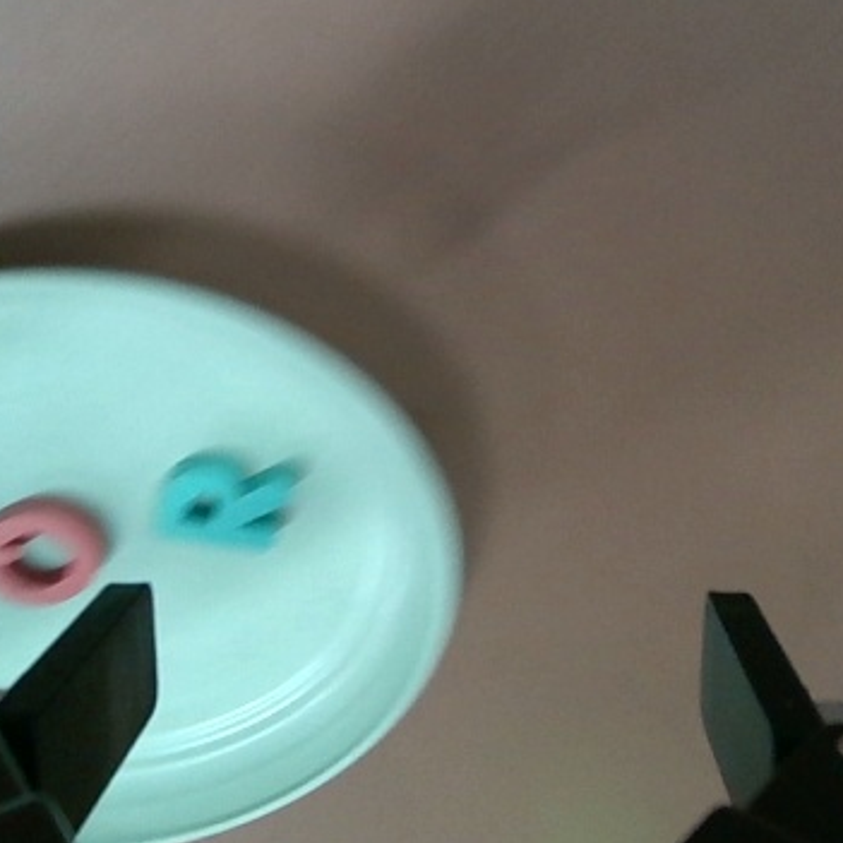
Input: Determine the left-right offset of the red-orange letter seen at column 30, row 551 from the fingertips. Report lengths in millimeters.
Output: Left by 118 mm
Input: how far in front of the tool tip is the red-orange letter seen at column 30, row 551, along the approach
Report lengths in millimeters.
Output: Around 91 mm
